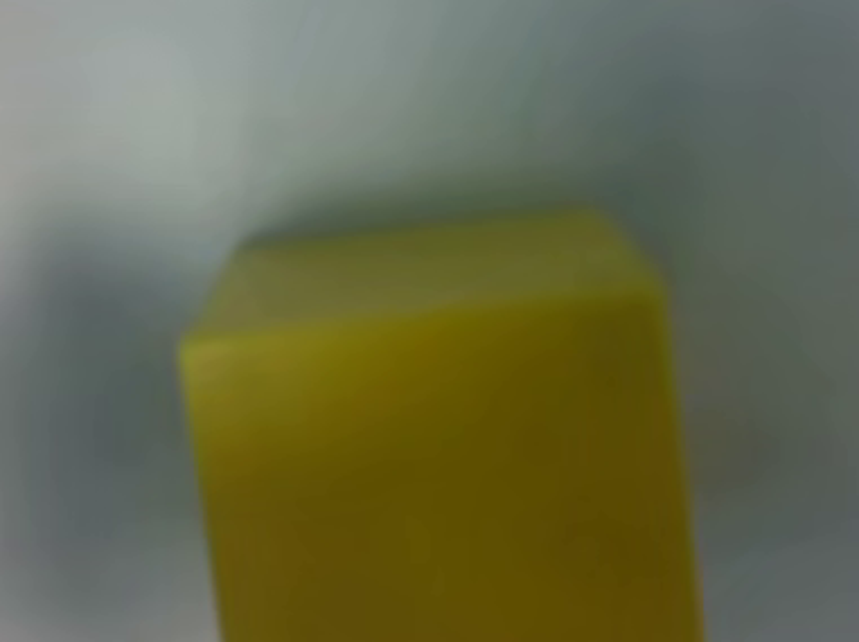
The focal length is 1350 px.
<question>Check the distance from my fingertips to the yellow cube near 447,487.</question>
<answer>10 millimetres.</answer>
